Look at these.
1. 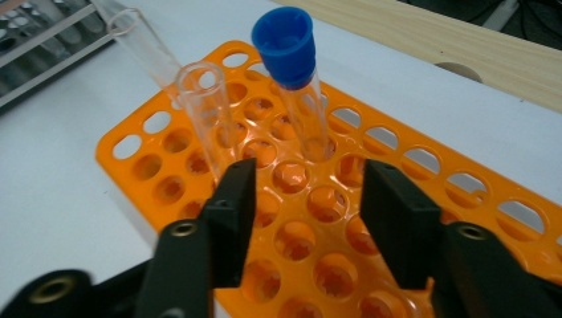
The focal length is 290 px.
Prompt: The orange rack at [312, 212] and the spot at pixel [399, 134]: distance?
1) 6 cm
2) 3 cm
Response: 1

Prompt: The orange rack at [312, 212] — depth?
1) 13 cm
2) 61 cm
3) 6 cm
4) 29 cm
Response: 1

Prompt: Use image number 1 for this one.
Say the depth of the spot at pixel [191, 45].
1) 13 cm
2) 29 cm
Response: 2

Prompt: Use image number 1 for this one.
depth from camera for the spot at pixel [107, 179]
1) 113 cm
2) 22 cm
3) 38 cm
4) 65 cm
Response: 2

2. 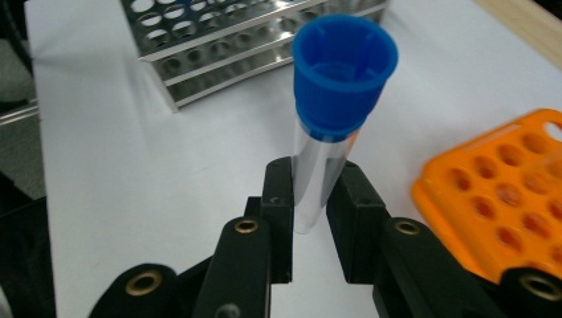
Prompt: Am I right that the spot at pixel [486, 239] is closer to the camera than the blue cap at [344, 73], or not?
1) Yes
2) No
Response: 2

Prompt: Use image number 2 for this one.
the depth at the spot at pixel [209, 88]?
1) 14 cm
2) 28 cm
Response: 2

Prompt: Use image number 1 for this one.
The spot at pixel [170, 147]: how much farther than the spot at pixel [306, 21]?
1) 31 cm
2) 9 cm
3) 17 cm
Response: 2

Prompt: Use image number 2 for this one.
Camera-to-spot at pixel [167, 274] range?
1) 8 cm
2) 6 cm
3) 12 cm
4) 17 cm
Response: 2

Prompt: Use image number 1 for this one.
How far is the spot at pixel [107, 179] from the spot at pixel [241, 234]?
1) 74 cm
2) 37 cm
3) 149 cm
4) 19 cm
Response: 4

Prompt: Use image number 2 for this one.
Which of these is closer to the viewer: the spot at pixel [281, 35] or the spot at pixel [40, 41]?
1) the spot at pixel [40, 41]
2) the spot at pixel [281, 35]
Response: 2

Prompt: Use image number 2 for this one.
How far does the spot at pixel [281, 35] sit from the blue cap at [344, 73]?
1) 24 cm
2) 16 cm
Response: 1

